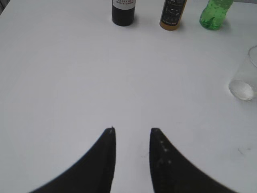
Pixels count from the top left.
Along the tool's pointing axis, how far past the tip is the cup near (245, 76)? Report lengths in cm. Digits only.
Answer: 27.5
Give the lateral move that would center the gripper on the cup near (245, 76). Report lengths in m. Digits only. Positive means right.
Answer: 0.223
